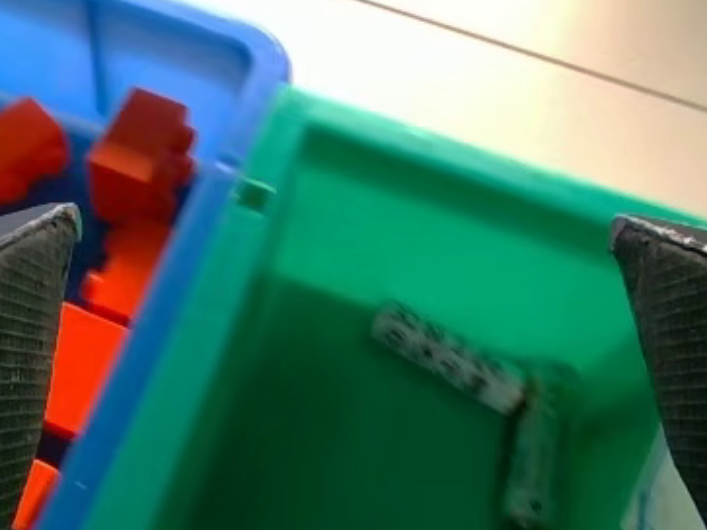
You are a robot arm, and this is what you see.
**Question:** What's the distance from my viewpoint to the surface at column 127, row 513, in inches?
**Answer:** 5

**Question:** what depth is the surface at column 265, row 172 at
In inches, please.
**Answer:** 7

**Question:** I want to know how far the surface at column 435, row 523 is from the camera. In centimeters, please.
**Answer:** 21

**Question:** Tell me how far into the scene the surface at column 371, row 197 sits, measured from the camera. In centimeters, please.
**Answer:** 19

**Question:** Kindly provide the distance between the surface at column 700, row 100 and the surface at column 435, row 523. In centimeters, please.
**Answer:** 22

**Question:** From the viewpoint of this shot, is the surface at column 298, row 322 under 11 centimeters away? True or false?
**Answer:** false

